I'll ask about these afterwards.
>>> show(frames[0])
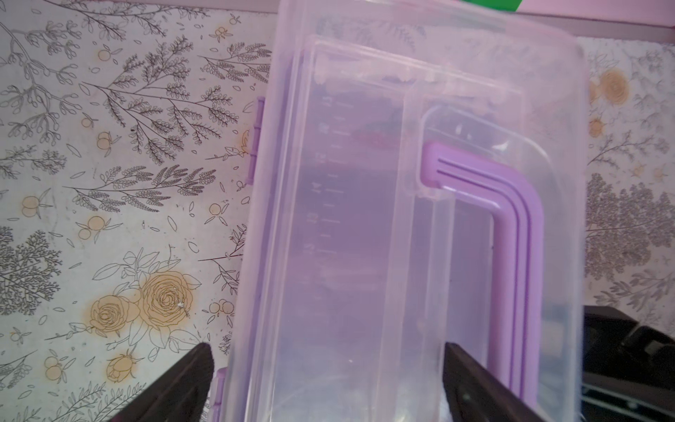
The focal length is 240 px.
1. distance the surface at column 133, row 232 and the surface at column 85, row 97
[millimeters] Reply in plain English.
Best guess: 111 mm.
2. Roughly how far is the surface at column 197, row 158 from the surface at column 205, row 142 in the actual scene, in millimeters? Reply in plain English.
It comes to 15 mm.
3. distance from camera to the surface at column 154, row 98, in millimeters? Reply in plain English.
It's about 201 mm away.
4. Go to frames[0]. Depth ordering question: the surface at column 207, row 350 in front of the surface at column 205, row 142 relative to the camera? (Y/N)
Y
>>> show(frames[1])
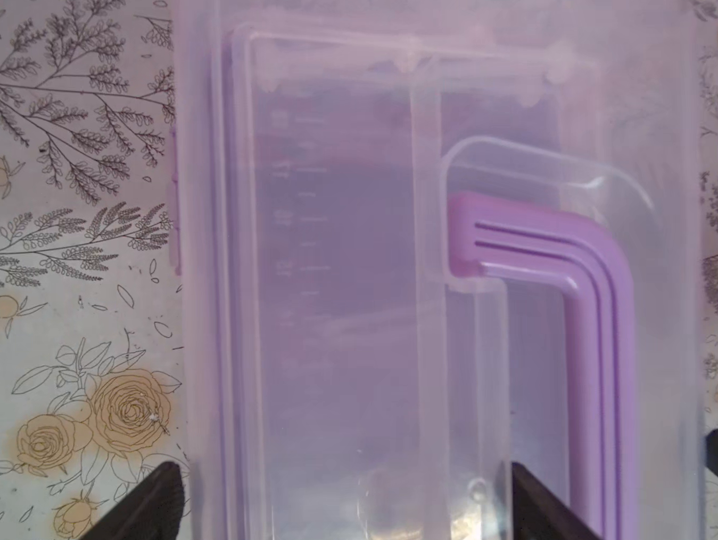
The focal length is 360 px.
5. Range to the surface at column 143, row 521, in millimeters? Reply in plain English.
About 72 mm.
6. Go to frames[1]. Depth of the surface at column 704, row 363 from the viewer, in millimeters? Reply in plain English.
271 mm from the camera.
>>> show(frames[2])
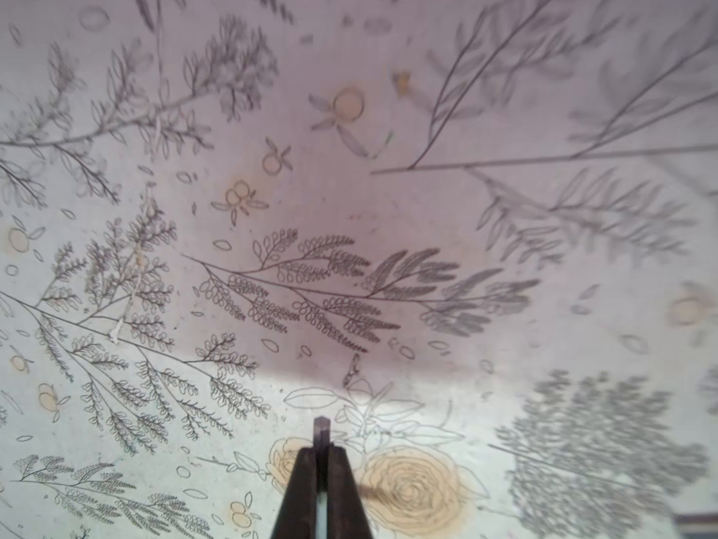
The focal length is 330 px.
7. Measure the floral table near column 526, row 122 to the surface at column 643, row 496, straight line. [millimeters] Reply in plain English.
I get 118 mm.
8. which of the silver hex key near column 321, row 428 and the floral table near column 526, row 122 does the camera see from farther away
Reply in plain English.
The silver hex key.
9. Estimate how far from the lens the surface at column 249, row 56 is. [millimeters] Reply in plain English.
Depth: 93 mm.
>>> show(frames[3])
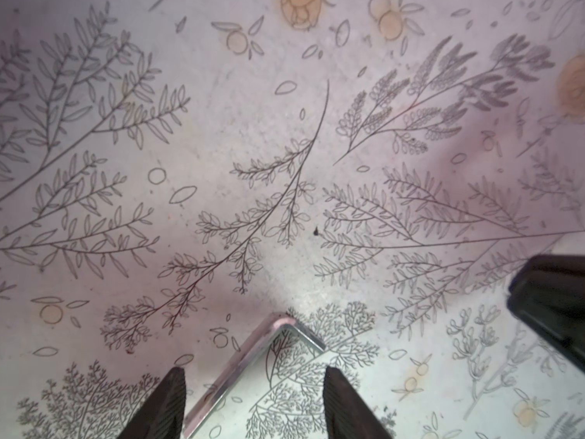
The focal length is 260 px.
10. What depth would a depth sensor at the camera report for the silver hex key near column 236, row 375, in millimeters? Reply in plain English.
Approximately 107 mm.
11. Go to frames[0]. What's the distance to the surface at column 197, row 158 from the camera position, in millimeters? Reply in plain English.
Close to 202 mm.
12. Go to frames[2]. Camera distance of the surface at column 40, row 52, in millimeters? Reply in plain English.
It's roughly 97 mm from the lens.
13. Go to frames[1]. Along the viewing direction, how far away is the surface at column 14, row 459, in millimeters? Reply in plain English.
Estimated at 171 mm.
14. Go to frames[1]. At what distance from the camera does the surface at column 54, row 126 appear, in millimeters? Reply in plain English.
Its depth is about 177 mm.
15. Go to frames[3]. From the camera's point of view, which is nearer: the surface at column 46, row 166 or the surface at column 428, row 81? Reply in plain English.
It looks like the surface at column 46, row 166 is nearer.
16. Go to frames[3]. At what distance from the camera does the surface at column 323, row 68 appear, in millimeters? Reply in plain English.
It's 109 mm away.
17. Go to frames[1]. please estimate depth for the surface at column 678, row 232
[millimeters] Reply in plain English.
Approximately 266 mm.
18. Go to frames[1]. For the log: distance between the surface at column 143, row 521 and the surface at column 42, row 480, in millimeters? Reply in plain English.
roughly 164 mm
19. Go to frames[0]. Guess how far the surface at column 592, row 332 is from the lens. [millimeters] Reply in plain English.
Looks like 162 mm.
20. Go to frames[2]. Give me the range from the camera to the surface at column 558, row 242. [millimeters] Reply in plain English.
Its depth is about 99 mm.
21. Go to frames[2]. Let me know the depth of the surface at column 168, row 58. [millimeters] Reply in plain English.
Close to 95 mm.
